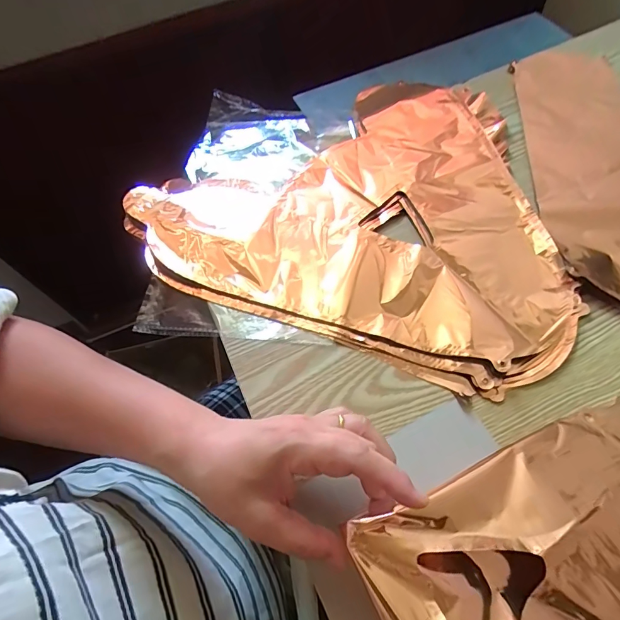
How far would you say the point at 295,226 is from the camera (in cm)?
41.2

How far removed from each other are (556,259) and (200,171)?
38.8cm

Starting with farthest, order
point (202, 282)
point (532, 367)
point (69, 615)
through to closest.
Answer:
point (202, 282) > point (532, 367) > point (69, 615)

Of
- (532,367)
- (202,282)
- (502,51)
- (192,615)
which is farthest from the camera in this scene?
(502,51)

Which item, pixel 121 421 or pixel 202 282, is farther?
pixel 202 282

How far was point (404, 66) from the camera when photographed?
2.006 feet

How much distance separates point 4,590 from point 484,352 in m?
0.328

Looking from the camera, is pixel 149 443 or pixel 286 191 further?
pixel 286 191

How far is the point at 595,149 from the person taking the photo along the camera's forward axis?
1.494 feet

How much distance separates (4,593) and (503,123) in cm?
59.0

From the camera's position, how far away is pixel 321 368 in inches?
13.55

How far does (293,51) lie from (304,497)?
0.852 metres

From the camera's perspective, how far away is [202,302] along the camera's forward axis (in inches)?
15.25

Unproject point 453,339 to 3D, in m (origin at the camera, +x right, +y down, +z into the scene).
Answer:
(0.121, 0.025, 0.340)

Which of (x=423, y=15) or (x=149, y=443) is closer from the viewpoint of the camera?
(x=149, y=443)

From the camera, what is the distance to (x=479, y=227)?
40.2cm

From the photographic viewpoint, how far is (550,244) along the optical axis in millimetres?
384

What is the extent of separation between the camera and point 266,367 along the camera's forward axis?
1.144ft

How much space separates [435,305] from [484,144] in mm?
228

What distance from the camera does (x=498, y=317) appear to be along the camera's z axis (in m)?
0.350

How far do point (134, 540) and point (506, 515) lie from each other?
0.792 ft

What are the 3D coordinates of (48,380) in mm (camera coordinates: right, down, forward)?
(-170, 46, 264)

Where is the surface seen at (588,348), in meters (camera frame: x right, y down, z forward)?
(0.235, 0.032, 0.341)
